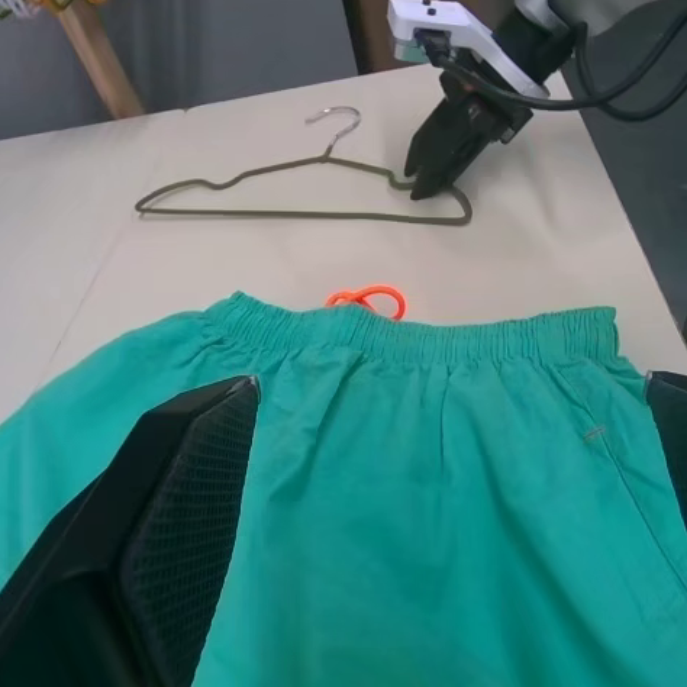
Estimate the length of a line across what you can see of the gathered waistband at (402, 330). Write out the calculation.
Real size ≈ 21.5 cm
Edge pixels: (213, 323), (617, 339)
Size in the image = √((617 - 213)² + (339 - 323)²) = 404 px
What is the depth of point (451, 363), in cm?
28.7
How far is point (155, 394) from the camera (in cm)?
30.5
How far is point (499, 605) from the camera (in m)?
0.211
